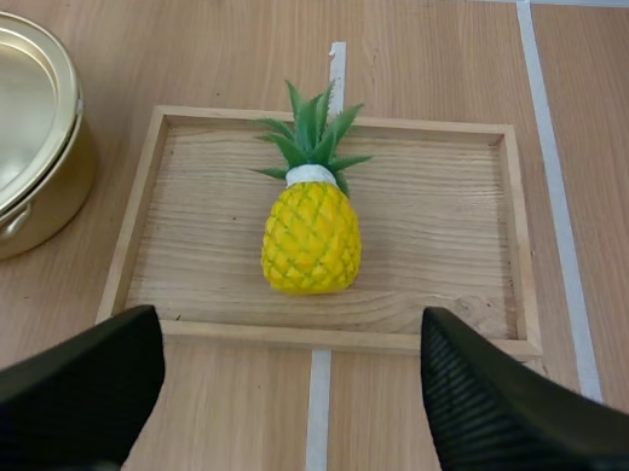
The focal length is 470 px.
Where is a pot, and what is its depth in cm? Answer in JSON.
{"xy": [24, 162], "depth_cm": 26.5}
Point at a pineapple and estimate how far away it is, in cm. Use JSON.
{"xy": [312, 249], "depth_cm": 25.1}
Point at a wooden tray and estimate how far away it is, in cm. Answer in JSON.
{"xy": [436, 198], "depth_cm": 32.8}
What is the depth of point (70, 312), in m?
0.298
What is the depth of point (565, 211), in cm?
33.5
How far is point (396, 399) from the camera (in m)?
0.280
